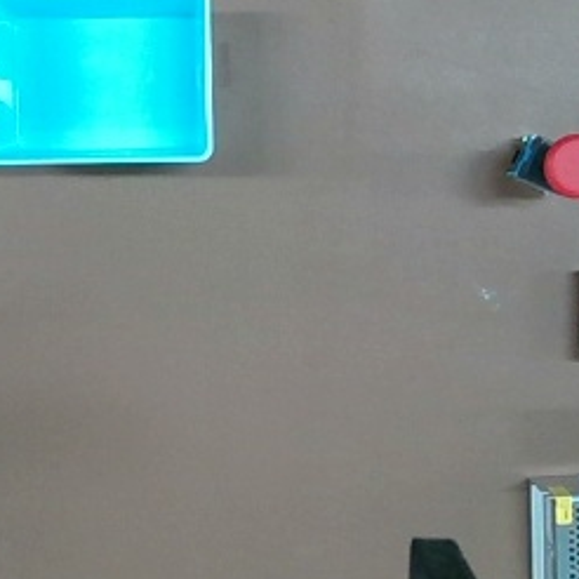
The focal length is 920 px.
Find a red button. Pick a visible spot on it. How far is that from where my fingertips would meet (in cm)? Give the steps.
Where the fingertips would meet: at (145, 564), depth ≈ 16.4 cm
Red button: at (575, 161), depth ≈ 54.7 cm
Ahead = object depth − fingertip depth = 54.7 − 16.4 = 38.3 cm
Right of the fingertips ≈ 23.5 cm
Down from the fingertips ≈ -9.7 cm
Distance = √(ahead² + right² + down²) = √(38.3² + 23.5² + (-9.7)²) = 46.0 cm
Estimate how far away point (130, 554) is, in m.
0.646
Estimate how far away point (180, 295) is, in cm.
63.3
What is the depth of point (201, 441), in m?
0.639
